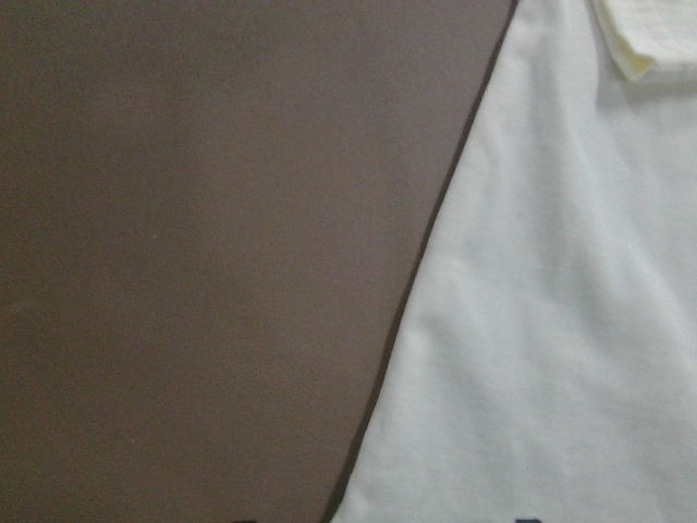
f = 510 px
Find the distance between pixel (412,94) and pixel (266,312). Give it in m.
Around 0.081 meters, point to point.

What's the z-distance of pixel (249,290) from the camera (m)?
The camera is 0.152 meters from pixel (249,290).

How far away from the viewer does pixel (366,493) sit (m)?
Maybe 0.149 meters.

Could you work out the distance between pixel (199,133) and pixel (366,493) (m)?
roughly 0.118 meters

